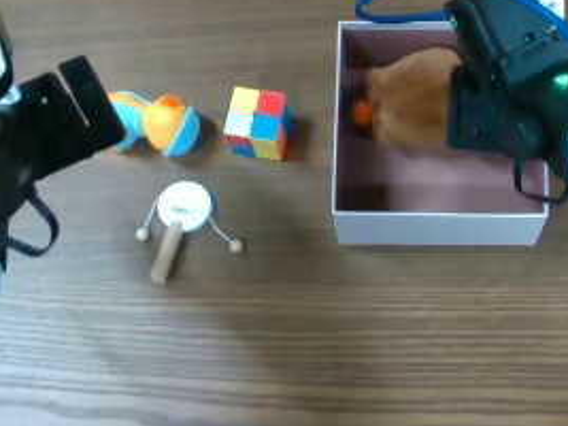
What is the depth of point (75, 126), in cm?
69.0
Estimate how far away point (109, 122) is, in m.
0.712
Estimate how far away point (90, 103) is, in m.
0.706
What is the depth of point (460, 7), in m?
0.657
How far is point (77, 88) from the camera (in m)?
0.709
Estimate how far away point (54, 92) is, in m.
0.682
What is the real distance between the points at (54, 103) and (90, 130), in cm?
3.7
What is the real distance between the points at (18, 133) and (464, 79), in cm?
33.0
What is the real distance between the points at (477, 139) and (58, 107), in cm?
31.3
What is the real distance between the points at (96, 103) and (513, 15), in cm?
30.8
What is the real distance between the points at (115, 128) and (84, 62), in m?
0.052
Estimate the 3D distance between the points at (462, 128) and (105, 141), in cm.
27.1
